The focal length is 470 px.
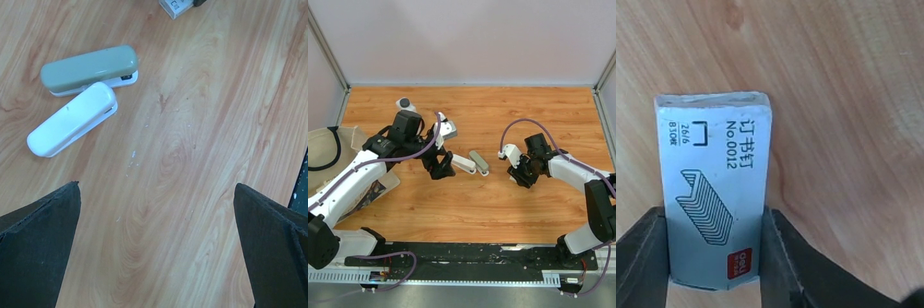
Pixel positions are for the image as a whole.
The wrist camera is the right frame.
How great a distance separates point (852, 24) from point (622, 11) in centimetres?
6.3

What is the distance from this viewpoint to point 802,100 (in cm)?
14.1

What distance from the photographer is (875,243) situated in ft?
0.539

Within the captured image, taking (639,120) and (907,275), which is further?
(907,275)

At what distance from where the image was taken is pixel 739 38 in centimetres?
13.1

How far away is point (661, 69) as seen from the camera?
0.131 metres

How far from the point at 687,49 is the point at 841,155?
57 millimetres

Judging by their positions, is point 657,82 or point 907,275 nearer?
point 657,82

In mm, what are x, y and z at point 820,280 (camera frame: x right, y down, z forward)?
(9, 23, 88)

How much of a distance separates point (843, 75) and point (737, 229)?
54 mm

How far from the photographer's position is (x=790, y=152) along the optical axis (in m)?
0.146

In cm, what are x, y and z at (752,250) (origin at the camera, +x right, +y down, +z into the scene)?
(-0.5, 2.8, 13.4)

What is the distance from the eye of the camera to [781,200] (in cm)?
15.2

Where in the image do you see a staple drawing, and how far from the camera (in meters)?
[705, 207], 0.127 meters

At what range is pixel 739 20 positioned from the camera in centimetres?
12.9

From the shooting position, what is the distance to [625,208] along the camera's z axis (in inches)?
5.72

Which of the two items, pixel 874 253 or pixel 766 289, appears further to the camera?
pixel 874 253

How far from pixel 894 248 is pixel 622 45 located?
11.1 centimetres
